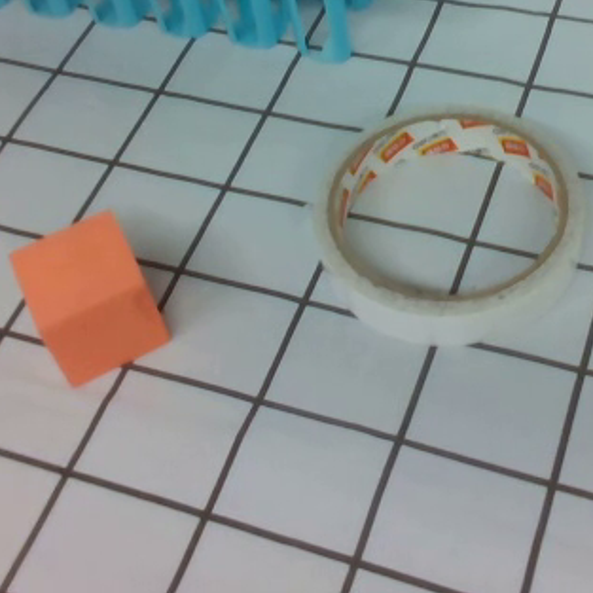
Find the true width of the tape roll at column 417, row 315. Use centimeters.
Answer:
The tape roll at column 417, row 315: about 9.2 cm.
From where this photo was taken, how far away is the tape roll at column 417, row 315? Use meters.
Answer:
0.370 m or so.
